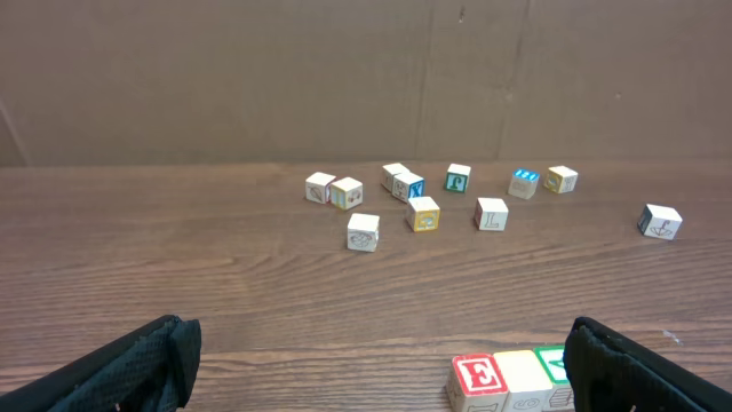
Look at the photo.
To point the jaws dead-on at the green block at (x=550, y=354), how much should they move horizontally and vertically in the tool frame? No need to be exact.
0.13 m to the right / 0.13 m down.
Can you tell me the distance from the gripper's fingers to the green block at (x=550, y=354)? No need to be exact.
0.22 m.
